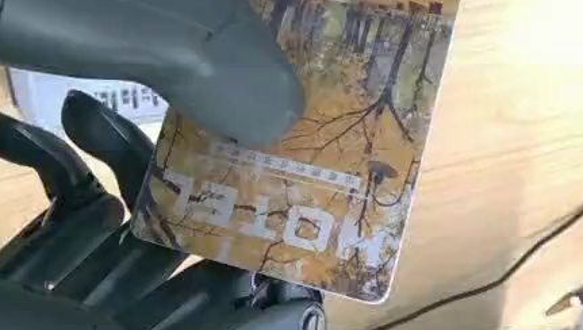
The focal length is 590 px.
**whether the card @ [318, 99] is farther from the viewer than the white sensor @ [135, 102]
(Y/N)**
N

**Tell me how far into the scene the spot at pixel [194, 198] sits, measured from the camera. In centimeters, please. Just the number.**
12.4

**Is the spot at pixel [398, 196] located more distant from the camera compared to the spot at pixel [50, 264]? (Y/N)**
N

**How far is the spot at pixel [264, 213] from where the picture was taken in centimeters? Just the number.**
12.1

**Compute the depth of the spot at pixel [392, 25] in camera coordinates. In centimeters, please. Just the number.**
12.3

